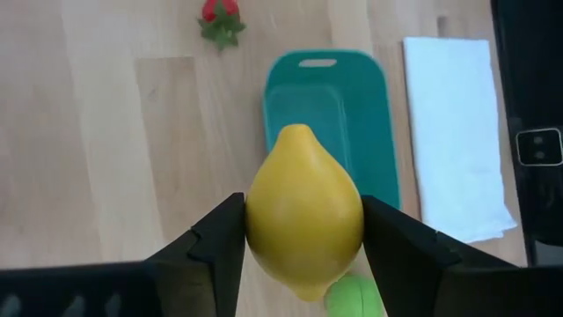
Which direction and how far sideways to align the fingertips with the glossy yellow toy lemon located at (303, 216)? 0.4 cm left, more or less.
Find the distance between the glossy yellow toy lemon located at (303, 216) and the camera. 8.6 cm.
